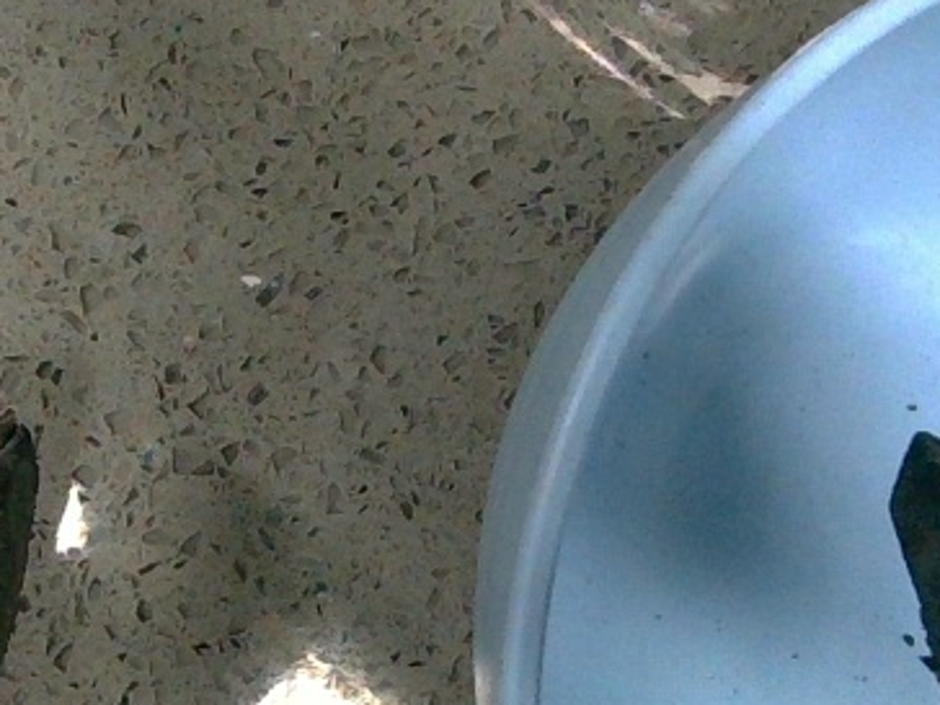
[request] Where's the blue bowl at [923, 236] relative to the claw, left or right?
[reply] Right.
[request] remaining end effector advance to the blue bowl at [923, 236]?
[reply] 4.1 centimeters.
